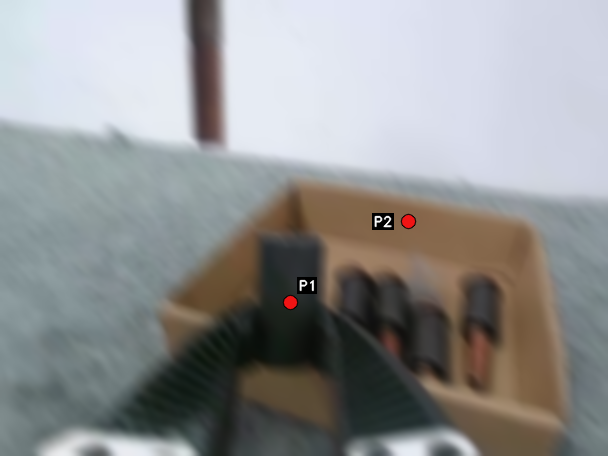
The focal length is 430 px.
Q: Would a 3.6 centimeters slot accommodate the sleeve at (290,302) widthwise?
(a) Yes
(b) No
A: a
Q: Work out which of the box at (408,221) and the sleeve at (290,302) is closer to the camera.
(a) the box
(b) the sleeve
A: b
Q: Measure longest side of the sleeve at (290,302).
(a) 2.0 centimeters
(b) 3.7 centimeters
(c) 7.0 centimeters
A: b
